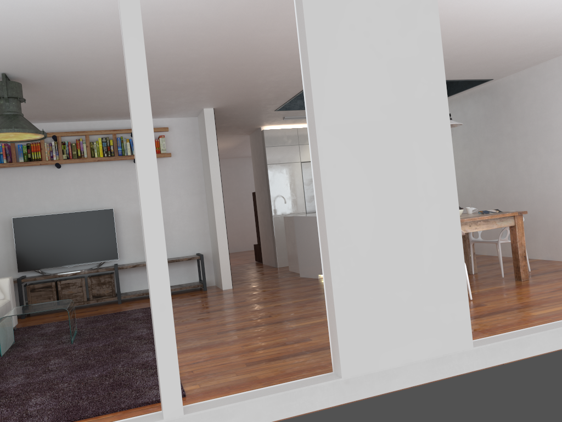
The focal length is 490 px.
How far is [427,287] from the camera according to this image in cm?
256

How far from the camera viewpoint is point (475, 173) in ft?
24.4

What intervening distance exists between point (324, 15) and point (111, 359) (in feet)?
9.53

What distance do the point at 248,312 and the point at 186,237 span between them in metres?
2.41

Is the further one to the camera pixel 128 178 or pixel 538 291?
pixel 128 178

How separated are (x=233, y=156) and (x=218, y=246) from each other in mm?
6213

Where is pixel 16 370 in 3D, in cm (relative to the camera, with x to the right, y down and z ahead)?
(-201, 121, 370)

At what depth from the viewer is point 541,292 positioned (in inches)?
179

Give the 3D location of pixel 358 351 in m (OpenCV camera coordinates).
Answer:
(0.39, 0.70, 2.42)

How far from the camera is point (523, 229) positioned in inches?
203

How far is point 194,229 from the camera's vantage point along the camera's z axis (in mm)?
7140

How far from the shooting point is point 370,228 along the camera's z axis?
2465 millimetres

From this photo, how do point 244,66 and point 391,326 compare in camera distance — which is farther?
point 244,66

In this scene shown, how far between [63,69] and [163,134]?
260 cm

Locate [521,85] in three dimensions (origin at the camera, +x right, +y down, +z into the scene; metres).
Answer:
(3.18, -1.66, 6.45)

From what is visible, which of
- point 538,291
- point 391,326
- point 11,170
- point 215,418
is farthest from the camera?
point 11,170

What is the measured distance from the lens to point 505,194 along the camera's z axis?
6911mm

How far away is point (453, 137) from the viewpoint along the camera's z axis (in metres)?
7.84

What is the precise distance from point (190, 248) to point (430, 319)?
197 inches

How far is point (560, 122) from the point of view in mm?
5954

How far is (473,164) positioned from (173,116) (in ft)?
15.0

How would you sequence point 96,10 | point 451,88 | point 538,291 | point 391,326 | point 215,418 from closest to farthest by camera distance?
point 215,418, point 391,326, point 96,10, point 538,291, point 451,88

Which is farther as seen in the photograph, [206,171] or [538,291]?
[206,171]
